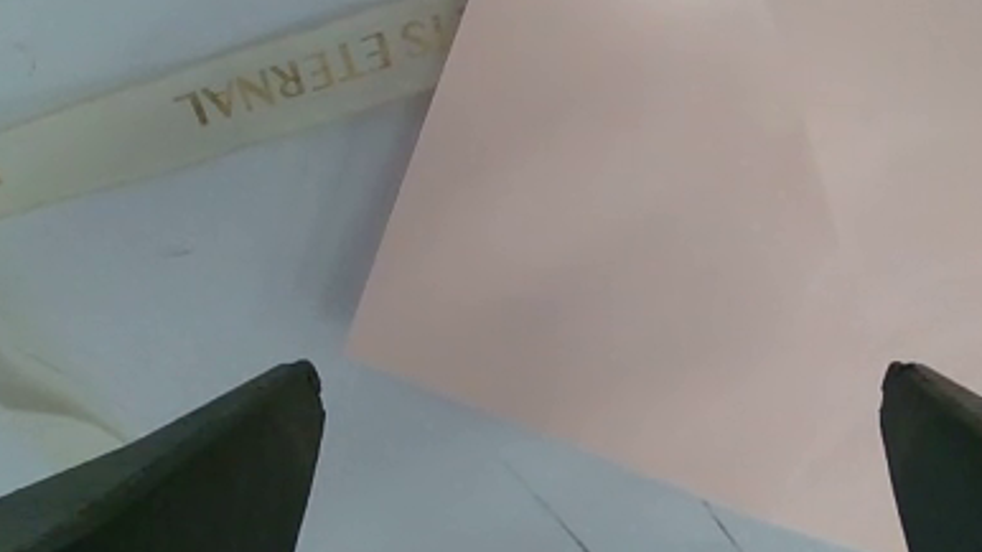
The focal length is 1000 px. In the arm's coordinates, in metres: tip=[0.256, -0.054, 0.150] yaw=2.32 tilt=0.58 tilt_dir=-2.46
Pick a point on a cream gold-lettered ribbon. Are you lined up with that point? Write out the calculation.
Cream gold-lettered ribbon: pixel (306, 77)
Where the gripper would land: (583, 192)
Error right in the picture: about -0.072 m
Error up in the picture: about 0.031 m
Picture right, in the arm's axes = (cos(yaw), sin(yaw)) = (cos(2.32), sin(2.32)) = (-0.681, 0.732)
Picture up, in the arm's axes = (-sin(yaw), cos(yaw)) = (-0.732, -0.681)
Move = error right * picture right + error up * picture up = -0.072 * (-0.681, 0.732) + 0.031 * (-0.732, -0.681) = (0.026, -0.074) m
New position = tip + move = (0.256, -0.054) + (0.026, -0.074) = (0.282, -0.128) m
Length of the move = sqrt(0.026^2 + (-0.074)^2) = 0.078 m
Lined up (within 0.02 m)? 0.078 >= 0.02, so no
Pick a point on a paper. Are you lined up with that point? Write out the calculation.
Paper: pixel (945, 1)
Where the gripper would land: (583, 192)
Error right in the picture: about 0.092 m
Error up in the picture: about 0.049 m
Picture right, in the arm's axes = (cos(yaw), sin(yaw)) = (cos(2.32), sin(2.32)) = (-0.681, 0.732)
Picture up, in the arm's axes = (-sin(yaw), cos(yaw)) = (-0.732, -0.681)
Move = error right * picture right + error up * picture up = 0.092 * (-0.681, 0.732) + 0.049 * (-0.732, -0.681) = (-0.099, 0.034) m
New position = tip + move = (0.256, -0.054) + (-0.099, 0.034) = (0.157, -0.020) m
Length of the move = sqrt((-0.099)^2 + 0.034^2) = 0.105 m
Lined up (within 0.02 m)? 0.105 >= 0.02, so no
